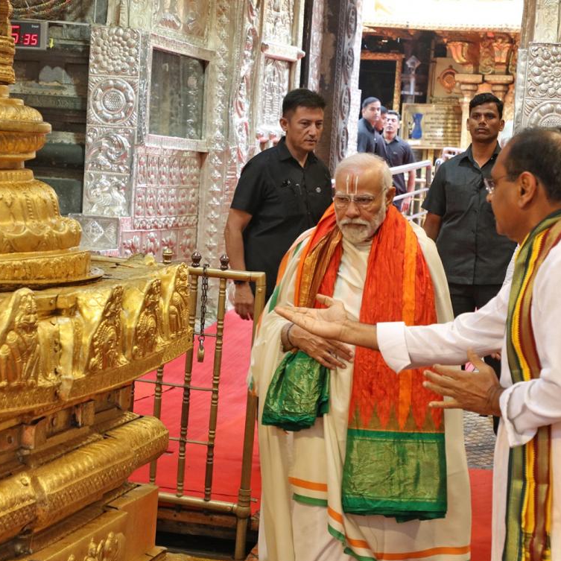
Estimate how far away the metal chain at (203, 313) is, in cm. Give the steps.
Endpoints: (206, 263), (199, 362)
True size ≈ 35.5 cm
Size in the image = √((206 - 199)² + (362 - 263)²) = 99 px
Focal length ≈ 1130 px
Distance from the camera = focal length × true size / size in the image = 1130 × 35.5 / 99 = 405.2 cm
